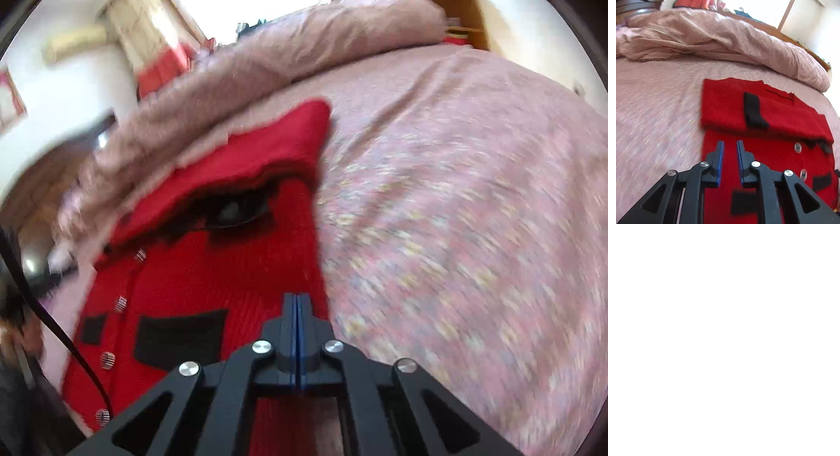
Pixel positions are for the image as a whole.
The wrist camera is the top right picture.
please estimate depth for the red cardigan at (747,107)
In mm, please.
The depth is 221 millimetres.
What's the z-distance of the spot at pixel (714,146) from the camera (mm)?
165 millimetres.
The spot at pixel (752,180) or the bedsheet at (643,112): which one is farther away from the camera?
Probably the bedsheet at (643,112).
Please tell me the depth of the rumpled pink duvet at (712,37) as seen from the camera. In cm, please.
It's about 31 centimetres away.
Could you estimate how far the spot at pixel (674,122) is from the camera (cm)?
19 centimetres.
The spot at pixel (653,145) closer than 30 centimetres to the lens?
Yes.
